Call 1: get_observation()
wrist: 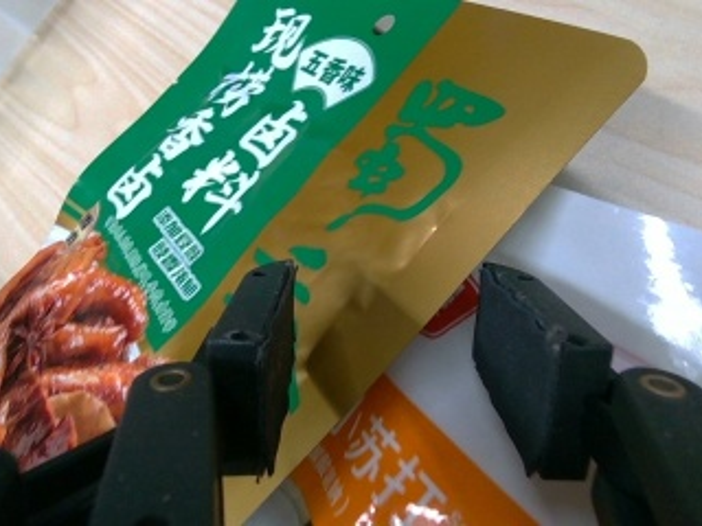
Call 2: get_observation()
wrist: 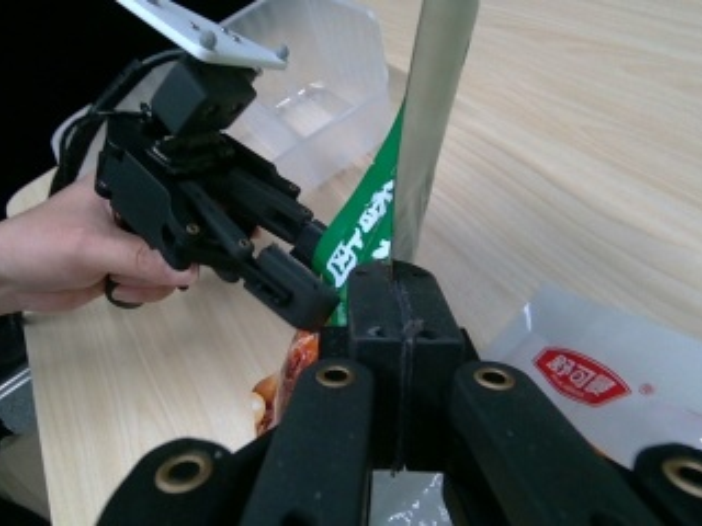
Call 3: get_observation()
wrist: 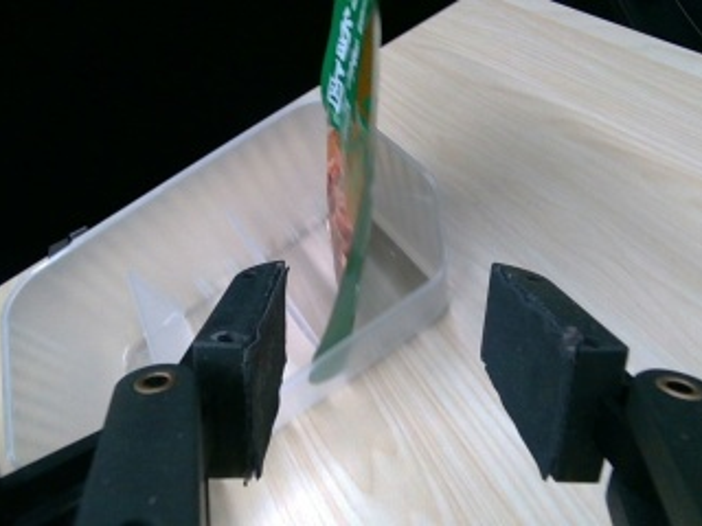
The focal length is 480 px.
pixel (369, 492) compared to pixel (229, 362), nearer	pixel (229, 362)
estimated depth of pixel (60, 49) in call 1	22.8 cm
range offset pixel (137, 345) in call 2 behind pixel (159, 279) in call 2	9.4 cm
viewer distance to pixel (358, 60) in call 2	38.0 cm
